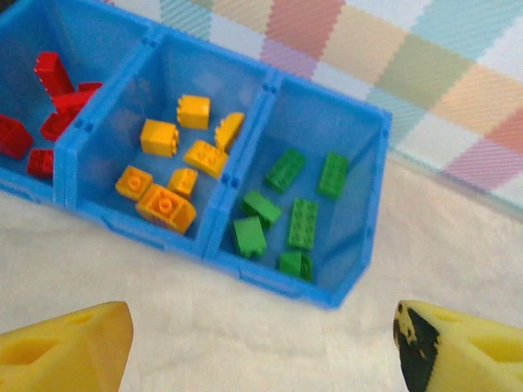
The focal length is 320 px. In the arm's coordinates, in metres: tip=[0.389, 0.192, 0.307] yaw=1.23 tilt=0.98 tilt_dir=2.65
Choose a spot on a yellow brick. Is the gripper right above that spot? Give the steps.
Yellow brick: at (202, 155)
Where the gripper would land: (204, 357)
Error right in the picture: about -0.022 m
Error up in the picture: about 0.239 m
Picture right, in the arm's axes = (cos(yaw), sin(yaw)) = (cos(1.23), sin(1.23)) = (0.334, 0.942)
Picture up, in the arm's axes = (-sin(yaw), cos(yaw)) = (-0.942, 0.334)
Move = error right * picture right + error up * picture up = -0.022 * (0.334, 0.942) + 0.239 * (-0.942, 0.334) = (-0.232, 0.059) m
Goal = tip + move = (0.389, 0.192) + (-0.232, 0.059) = (0.157, 0.251) m
Length of the move = sqrt((-0.232)^2 + 0.059^2) = 0.239 m
Lined up (within 0.02 m)? 0.239 >= 0.02, so no
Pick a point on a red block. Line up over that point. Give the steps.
Red block: at (15, 138)
Where the gripper would land: (204, 357)
Error right in the picture: about -0.240 m
Error up in the picture: about 0.228 m
Picture right, in the arm's axes = (cos(yaw), sin(yaw)) = (cos(1.23), sin(1.23)) = (0.334, 0.942)
Picture up, in the arm's axes = (-sin(yaw), cos(yaw)) = (-0.942, 0.334)
Move = error right * picture right + error up * picture up = -0.240 * (0.334, 0.942) + 0.228 * (-0.942, 0.334) = (-0.295, -0.150) m
Goal = tip + move = (0.389, 0.192) + (-0.295, -0.150) = (0.094, 0.042) m
Length of the move = sqrt((-0.295)^2 + (-0.150)^2) = 0.331 m
Lined up to begin with (within 0.02 m)? 0.331 >= 0.02, so no
